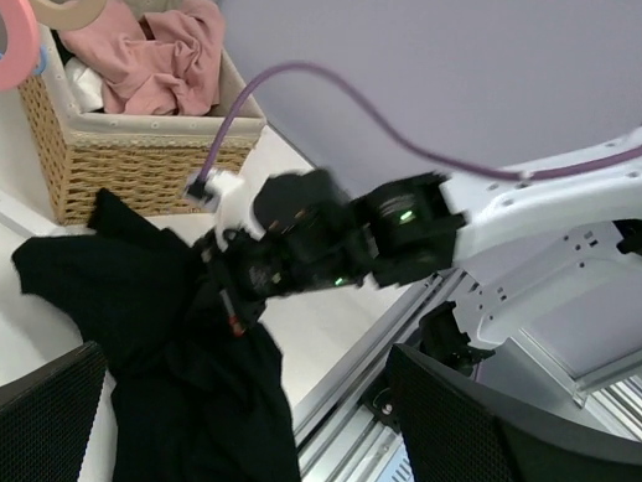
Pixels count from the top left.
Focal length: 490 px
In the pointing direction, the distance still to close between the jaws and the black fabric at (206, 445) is 11.2 centimeters.
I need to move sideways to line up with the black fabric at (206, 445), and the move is 4.3 centimeters to the left.
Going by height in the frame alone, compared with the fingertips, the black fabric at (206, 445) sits lower.
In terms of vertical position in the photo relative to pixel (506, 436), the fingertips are further up.
